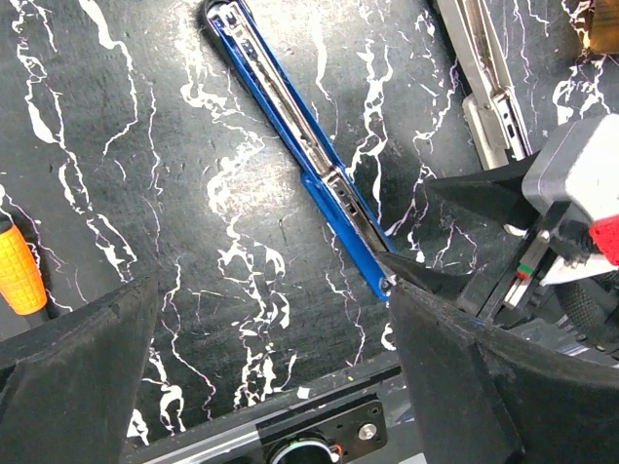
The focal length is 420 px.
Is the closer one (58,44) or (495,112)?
(58,44)

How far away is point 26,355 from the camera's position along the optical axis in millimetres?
76

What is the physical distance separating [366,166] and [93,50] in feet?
0.706

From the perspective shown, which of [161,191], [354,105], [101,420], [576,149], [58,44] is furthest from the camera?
[354,105]

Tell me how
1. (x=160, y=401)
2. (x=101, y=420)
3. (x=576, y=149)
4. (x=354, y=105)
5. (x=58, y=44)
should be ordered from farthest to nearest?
(x=160, y=401), (x=354, y=105), (x=58, y=44), (x=576, y=149), (x=101, y=420)

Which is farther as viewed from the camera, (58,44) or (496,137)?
(496,137)

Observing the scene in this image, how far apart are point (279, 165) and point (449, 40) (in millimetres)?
169

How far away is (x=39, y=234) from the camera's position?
11.05 inches

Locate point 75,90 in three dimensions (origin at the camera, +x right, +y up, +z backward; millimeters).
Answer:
(-152, 92, -261)

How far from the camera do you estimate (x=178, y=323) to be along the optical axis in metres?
0.338

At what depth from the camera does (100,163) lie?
28.1 cm

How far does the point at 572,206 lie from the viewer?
176mm

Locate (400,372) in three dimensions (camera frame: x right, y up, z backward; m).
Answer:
(0.094, -0.147, -0.447)

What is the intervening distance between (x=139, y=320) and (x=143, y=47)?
211 mm

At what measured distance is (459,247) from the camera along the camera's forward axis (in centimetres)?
41.3

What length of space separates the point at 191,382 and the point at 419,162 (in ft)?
0.900

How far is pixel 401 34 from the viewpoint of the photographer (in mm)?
326

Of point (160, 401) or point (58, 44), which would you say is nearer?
point (58, 44)

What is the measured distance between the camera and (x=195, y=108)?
291 millimetres

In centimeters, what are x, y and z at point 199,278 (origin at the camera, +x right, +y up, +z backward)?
(-8.9, -3.7, -33.2)

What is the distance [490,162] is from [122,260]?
318 millimetres

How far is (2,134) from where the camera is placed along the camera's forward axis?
0.254 meters

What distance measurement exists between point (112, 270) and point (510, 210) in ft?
0.948
